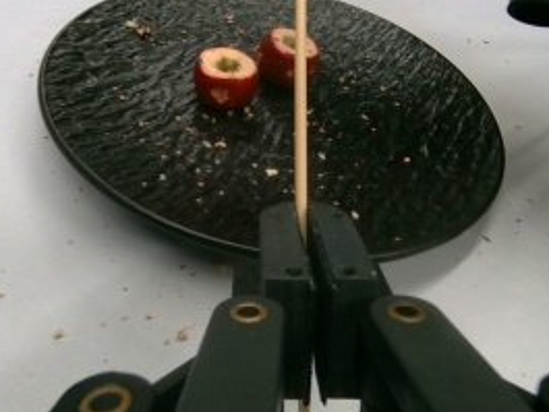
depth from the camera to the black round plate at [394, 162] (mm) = 203
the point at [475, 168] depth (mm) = 196
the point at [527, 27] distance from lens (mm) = 375
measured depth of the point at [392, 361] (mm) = 62
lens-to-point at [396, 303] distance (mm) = 73
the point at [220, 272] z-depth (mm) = 159
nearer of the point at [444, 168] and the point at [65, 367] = point at [65, 367]
